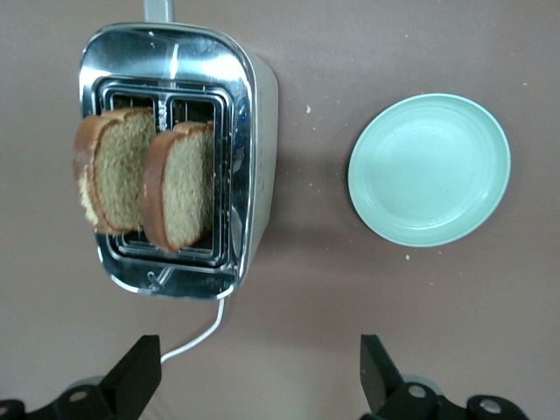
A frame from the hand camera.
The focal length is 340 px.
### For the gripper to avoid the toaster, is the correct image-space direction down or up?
down

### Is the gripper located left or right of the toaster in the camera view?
right

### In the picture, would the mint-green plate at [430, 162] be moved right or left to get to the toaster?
left

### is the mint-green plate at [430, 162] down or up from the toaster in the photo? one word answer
down

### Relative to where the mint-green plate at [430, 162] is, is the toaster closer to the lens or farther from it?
closer

